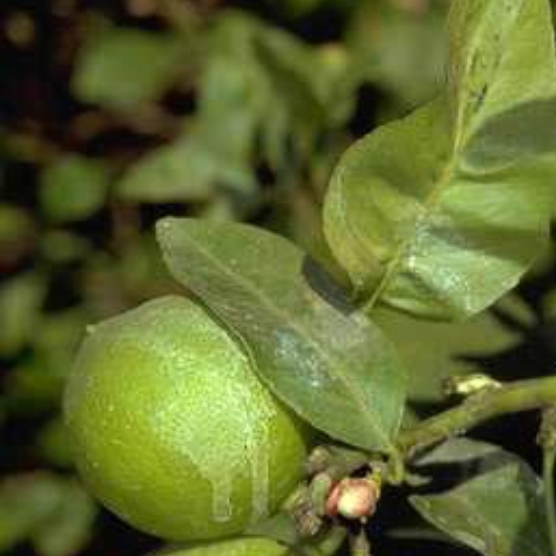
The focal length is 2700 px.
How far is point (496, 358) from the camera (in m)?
0.755
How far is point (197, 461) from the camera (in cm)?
59.9
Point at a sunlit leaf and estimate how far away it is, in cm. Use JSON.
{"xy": [293, 327], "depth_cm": 60.3}
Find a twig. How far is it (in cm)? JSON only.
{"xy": [550, 500], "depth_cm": 63.0}
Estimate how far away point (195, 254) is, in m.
0.609
